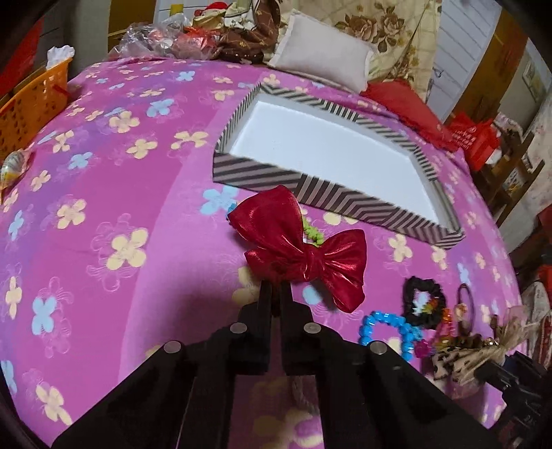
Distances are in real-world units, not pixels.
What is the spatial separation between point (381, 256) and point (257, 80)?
1.483 feet

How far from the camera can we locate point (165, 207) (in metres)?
0.17

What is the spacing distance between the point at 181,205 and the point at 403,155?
1.338 feet

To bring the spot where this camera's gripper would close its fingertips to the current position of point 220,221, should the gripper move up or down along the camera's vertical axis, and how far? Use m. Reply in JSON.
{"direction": "up", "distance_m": 0.043}

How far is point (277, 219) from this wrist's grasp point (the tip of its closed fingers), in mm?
43

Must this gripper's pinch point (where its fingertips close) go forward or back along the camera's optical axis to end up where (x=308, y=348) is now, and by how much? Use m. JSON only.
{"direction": "back", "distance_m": 0.061}

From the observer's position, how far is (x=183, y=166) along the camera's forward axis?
195 mm

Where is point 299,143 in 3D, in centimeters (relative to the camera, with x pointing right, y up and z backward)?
(3.2, 11.8, -26.5)

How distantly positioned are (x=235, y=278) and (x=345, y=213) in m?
0.13

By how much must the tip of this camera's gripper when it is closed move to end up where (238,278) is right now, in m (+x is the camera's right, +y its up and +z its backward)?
(-0.027, 0.001, -0.019)

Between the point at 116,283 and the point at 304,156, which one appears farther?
the point at 304,156

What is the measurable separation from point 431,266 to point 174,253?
277 mm

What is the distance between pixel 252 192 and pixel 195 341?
13.7 centimetres

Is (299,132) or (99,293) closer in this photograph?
(99,293)

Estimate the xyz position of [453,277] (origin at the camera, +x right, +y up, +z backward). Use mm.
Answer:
(243, -62, -211)

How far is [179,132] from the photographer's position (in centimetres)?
22.6

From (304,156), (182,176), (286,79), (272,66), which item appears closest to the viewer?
(182,176)

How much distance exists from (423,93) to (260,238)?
1111 mm

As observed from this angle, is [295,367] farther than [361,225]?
No

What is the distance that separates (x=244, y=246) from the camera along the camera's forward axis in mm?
165

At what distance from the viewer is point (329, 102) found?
30.6 centimetres

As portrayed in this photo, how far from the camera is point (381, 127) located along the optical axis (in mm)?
324

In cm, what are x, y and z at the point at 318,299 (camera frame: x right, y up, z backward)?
(3.3, -5.2, -15.5)

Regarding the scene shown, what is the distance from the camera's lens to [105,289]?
0.11 metres

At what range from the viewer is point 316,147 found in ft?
0.89

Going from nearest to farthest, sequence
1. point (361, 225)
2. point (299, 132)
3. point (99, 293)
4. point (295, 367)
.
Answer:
1. point (295, 367)
2. point (99, 293)
3. point (361, 225)
4. point (299, 132)

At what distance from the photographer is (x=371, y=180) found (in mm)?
266
